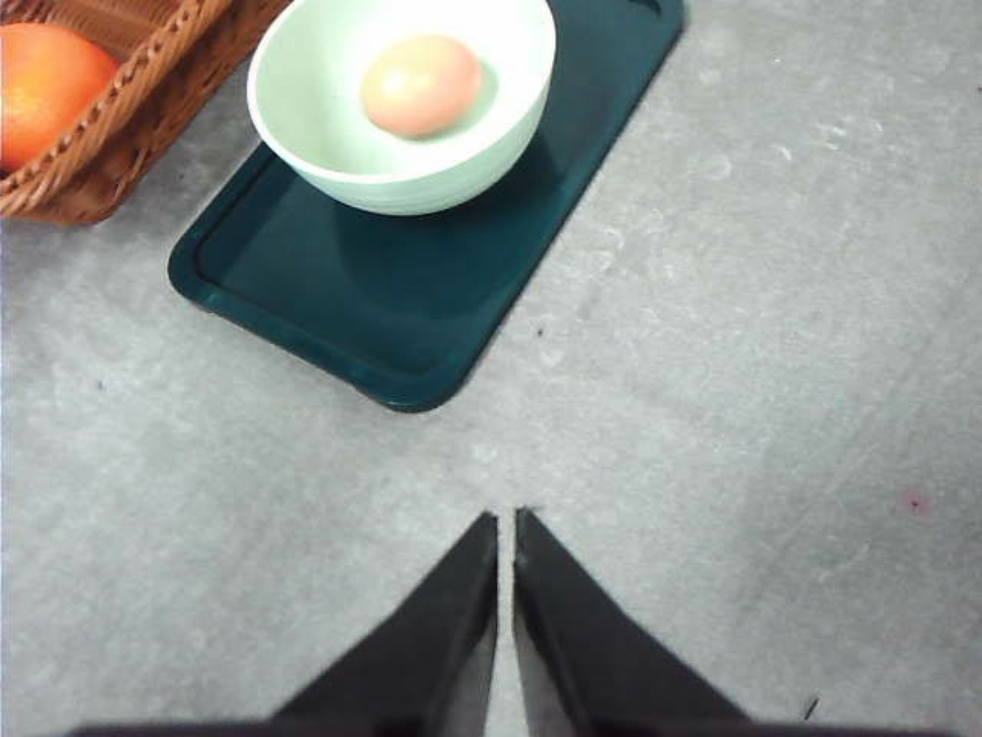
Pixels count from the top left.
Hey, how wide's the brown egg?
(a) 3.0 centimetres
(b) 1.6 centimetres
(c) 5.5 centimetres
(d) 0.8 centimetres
(c)
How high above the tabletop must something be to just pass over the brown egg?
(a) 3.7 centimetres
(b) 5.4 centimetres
(a)
